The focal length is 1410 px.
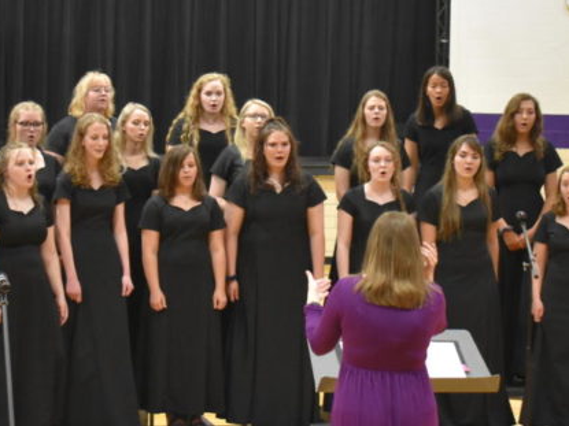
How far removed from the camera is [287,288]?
7.00m

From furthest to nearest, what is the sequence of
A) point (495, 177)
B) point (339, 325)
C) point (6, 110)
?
point (6, 110), point (495, 177), point (339, 325)

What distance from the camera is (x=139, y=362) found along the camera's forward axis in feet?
23.1

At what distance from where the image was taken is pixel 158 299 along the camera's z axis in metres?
6.85

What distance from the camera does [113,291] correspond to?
22.1 feet

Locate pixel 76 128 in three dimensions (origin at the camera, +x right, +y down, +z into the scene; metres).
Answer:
(-1.00, -0.41, 6.76)

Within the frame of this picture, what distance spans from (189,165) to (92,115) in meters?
0.53

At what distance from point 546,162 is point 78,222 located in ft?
8.76

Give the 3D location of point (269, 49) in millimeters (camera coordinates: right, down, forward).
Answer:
(-133, -1438, 12433)

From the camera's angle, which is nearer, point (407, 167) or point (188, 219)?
point (188, 219)

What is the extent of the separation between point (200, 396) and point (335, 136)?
5.92 m

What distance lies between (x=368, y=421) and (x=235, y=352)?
2190 millimetres

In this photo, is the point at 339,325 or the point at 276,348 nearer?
the point at 339,325

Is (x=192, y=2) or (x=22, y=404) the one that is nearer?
(x=22, y=404)

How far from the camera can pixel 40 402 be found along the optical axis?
6.51 metres

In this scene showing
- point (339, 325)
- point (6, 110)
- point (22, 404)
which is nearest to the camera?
point (339, 325)

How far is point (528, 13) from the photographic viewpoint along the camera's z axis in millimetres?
11955

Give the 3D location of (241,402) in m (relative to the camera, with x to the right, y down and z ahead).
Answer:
(-0.21, 0.94, 6.99)

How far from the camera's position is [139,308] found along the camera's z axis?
23.3 ft

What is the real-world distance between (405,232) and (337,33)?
25.9 feet

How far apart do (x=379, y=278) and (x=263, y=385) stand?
2316 mm

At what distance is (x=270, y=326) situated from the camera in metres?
6.98

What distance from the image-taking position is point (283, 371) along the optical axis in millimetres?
6989
